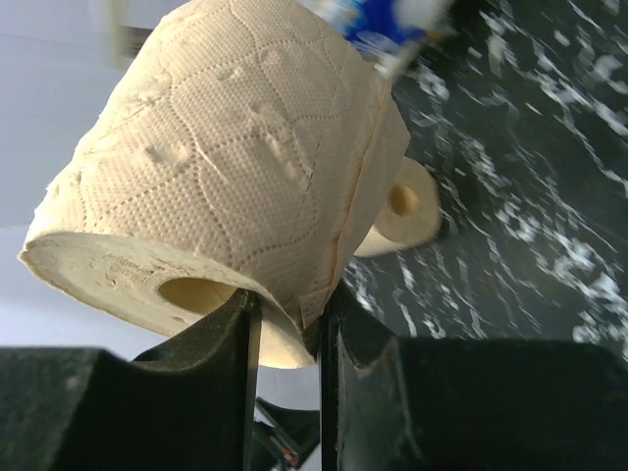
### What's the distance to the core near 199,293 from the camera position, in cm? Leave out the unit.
14.1

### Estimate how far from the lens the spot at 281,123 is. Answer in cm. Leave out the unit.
10.0

